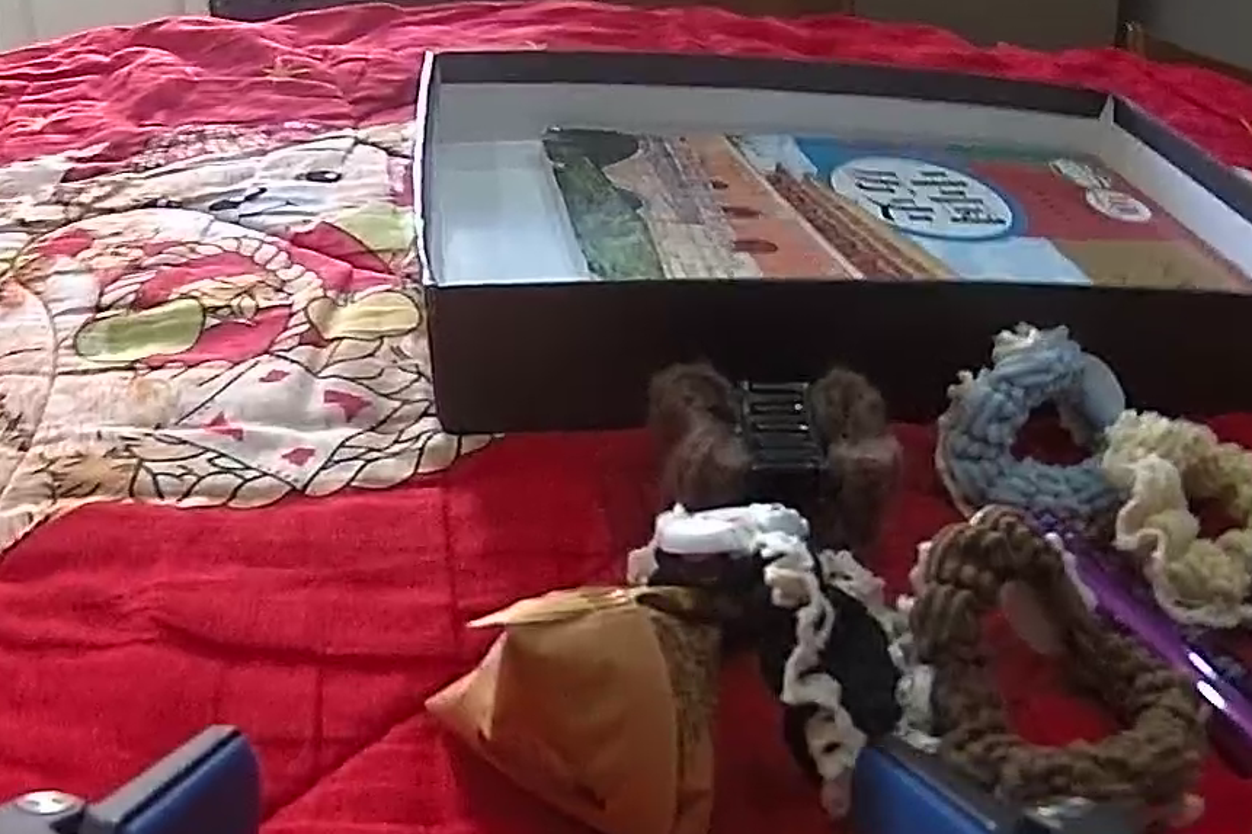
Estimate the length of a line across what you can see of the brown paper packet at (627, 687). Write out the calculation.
Physical size ≈ 3.9 cm
Endpoints: (560, 811), (679, 593)
Size in the image = √((679 − 560)² + (811 − 593)²) = 248 px
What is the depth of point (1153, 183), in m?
0.413
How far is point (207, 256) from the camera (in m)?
0.343
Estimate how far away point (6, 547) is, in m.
0.224
